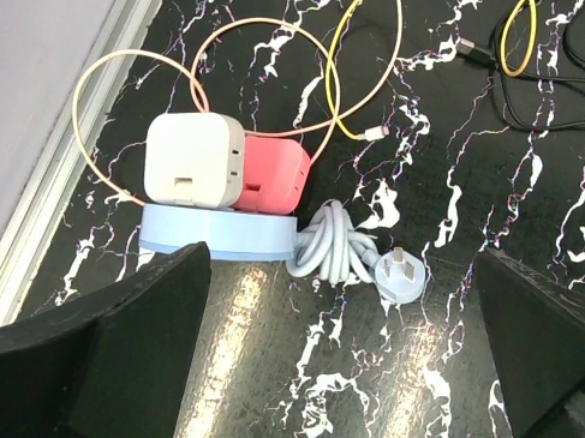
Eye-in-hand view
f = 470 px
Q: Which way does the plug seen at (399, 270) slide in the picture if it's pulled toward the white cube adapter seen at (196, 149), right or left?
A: left
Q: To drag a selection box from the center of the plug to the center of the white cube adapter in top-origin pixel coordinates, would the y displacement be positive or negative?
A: negative
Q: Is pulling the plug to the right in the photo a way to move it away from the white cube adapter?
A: yes
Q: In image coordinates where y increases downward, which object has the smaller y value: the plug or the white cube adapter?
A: the white cube adapter
